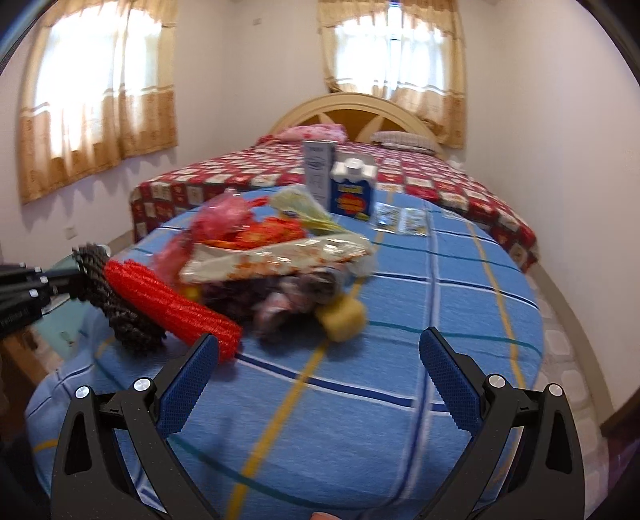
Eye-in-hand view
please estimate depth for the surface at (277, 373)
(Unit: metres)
0.153 m.
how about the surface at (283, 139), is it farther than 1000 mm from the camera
Yep.
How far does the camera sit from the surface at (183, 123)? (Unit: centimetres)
191.2 cm.
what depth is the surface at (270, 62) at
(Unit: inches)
84.6 in.
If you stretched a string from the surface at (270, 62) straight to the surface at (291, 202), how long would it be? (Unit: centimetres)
298.0 cm.
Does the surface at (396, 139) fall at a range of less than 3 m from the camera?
Yep.
